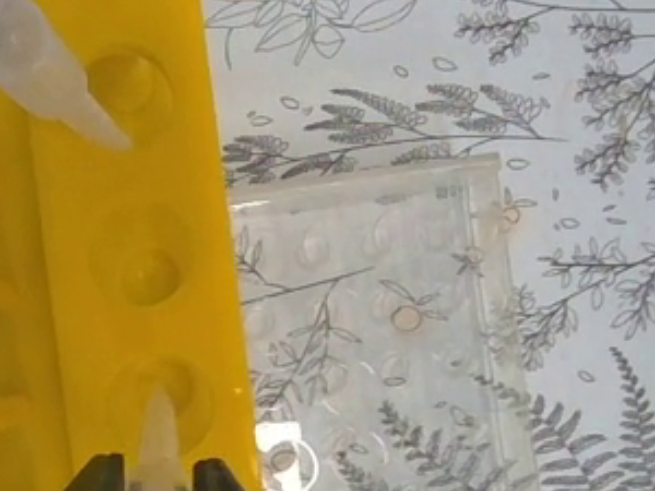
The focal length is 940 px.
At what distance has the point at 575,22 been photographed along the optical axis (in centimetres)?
30.7

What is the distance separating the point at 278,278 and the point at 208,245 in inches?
3.72

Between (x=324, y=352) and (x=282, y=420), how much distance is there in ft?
0.078

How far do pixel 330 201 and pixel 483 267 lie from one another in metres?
0.050

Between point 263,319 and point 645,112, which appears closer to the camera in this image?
point 263,319

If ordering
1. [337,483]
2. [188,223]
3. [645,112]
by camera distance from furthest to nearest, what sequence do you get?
[645,112]
[337,483]
[188,223]

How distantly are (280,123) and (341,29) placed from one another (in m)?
0.034

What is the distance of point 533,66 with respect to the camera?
30.4cm

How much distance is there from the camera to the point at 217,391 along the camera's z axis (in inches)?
7.41

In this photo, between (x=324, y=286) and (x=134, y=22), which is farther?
(x=324, y=286)

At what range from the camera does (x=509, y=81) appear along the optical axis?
0.991ft

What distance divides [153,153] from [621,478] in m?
0.184

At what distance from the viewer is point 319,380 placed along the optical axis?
0.930 feet

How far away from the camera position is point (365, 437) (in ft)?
0.931

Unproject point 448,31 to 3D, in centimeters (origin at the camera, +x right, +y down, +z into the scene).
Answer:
(3.5, -6.3, 30.1)

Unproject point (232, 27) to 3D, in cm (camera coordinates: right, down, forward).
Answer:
(-3.0, -6.5, 29.0)

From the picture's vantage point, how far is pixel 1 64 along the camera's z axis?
125mm

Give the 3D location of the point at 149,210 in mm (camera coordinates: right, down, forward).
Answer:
(-37, -7, 190)

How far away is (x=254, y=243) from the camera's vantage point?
0.933 feet

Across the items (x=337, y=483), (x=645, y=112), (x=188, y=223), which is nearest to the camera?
(x=188, y=223)

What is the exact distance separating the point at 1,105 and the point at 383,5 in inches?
4.67

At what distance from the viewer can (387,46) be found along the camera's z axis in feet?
0.975
